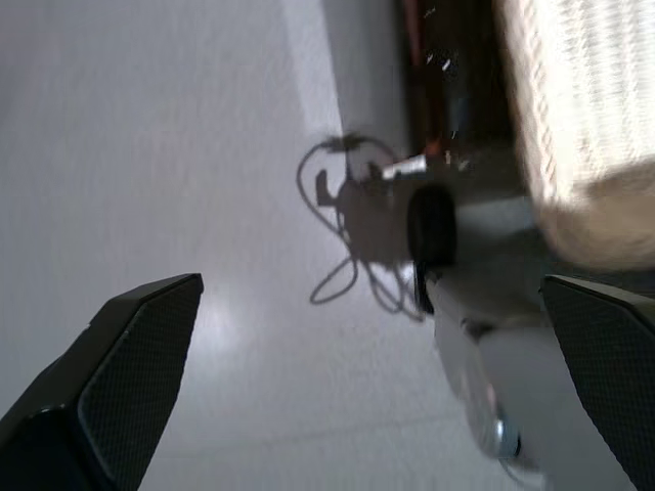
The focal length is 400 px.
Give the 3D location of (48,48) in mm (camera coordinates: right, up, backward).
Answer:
(-420, 307, -591)

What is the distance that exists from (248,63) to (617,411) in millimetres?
584

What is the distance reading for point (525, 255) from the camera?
56.0cm

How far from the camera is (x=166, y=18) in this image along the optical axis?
55.9cm

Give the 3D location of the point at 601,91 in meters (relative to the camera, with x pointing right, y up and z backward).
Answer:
(0.153, 0.090, -0.220)

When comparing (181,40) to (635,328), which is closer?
(635,328)

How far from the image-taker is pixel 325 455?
2.151ft

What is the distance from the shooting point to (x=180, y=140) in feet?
1.93

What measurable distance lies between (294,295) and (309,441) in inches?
9.90

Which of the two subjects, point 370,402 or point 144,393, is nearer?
point 144,393

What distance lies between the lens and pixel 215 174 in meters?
0.59

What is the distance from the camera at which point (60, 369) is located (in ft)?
0.22

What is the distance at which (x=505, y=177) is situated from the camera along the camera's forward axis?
0.55m

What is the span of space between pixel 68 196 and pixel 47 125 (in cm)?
11.4

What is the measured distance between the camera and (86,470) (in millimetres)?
63

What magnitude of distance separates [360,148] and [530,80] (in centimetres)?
37.5

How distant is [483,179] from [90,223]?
603 millimetres

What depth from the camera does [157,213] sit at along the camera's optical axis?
61.3 centimetres

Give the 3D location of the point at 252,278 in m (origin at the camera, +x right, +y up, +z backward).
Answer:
(-0.114, -0.042, -0.612)

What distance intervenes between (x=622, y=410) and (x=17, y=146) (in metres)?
0.80

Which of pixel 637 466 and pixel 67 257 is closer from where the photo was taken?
pixel 637 466
